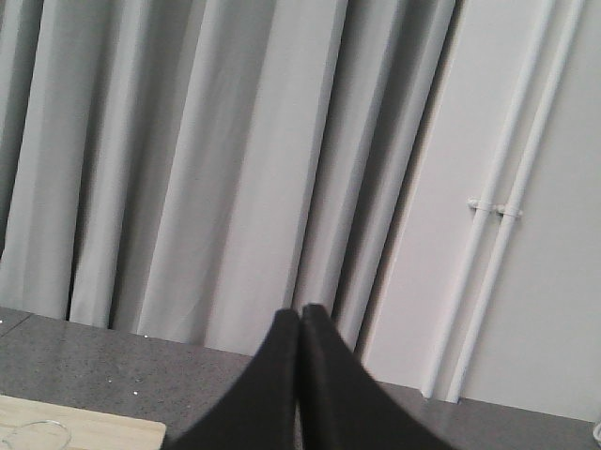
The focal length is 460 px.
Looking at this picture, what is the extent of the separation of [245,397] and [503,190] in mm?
785

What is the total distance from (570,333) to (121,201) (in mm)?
808

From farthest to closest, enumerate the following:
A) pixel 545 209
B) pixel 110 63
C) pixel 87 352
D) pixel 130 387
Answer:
pixel 545 209
pixel 110 63
pixel 87 352
pixel 130 387

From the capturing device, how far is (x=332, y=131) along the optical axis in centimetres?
76.2

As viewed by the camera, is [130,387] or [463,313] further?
[463,313]

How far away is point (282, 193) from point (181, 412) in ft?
1.16

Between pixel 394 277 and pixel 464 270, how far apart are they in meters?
0.12

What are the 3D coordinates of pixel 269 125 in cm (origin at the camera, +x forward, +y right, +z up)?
(76.0, -5.8, 14.9)

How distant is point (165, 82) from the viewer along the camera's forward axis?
737mm

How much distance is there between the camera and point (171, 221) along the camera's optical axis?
74.3 cm

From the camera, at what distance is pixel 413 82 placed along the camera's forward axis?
0.75 meters

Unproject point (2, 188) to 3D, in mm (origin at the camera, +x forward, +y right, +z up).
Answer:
(728, -473, 41)

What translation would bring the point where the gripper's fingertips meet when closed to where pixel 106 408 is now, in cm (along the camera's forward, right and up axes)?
(45.9, -24.6, -20.8)

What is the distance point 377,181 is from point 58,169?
50.9cm

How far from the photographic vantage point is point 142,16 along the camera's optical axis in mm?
680

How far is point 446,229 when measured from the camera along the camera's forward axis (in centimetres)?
78.7

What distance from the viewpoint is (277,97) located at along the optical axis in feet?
2.46

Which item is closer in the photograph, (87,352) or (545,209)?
(87,352)

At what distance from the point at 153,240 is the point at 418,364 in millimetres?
509

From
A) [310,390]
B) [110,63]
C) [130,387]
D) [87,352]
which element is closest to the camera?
[310,390]

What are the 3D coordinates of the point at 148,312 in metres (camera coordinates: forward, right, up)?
(0.775, -0.260, -0.164)

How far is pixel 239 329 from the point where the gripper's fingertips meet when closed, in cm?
71.4

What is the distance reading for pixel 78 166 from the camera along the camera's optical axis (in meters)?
0.74

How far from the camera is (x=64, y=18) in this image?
0.67 metres

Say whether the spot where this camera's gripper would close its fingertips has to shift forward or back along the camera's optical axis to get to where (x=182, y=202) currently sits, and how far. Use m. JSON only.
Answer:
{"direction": "forward", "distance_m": 0.623}

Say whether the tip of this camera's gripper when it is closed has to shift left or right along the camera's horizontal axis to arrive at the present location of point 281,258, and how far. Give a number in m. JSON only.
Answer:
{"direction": "left", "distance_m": 0.039}

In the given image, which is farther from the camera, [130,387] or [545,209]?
[545,209]
